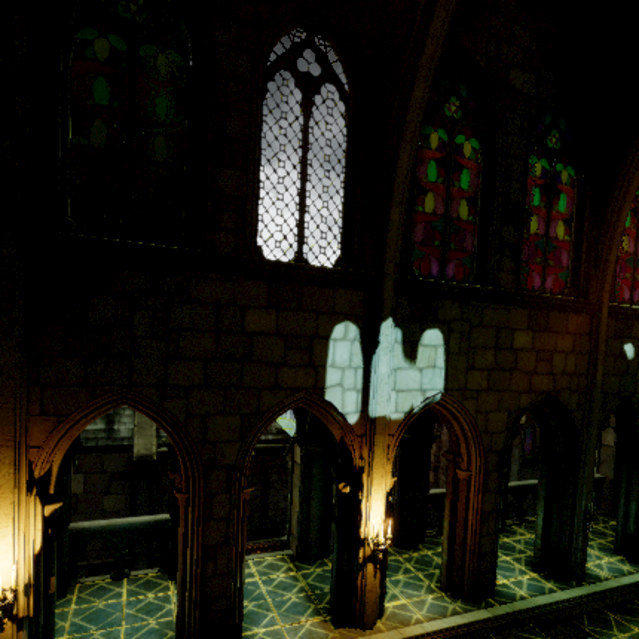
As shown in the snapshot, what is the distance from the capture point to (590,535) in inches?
543

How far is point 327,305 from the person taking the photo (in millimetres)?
8877

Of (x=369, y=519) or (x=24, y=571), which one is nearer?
(x=24, y=571)

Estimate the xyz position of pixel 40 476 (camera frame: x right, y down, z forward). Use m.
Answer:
(-4.17, 2.42, 7.34)

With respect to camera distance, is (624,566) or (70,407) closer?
(70,407)

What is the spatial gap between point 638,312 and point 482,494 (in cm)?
636

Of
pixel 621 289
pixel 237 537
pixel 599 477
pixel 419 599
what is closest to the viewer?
pixel 237 537

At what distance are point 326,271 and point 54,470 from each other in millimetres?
5454

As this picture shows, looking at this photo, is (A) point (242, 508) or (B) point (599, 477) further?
(B) point (599, 477)

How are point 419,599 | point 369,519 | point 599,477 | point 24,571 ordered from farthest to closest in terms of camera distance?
point 599,477, point 419,599, point 369,519, point 24,571

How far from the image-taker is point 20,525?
7097mm

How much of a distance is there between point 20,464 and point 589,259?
12.1 meters

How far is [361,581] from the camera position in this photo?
888 cm

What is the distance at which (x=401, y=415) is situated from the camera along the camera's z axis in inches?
368

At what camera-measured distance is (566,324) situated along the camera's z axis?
10.9 m

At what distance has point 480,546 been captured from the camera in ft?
32.6

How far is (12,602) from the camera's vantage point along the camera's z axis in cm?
693

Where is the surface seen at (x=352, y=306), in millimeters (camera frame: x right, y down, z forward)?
(671, -186, 9045)

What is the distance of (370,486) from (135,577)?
6236 millimetres

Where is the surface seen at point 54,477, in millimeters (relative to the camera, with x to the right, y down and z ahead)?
(-4080, 2505, 7525)

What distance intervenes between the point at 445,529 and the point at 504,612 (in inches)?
81.5

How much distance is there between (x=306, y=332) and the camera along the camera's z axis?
8727 mm

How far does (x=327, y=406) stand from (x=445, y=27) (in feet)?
22.3
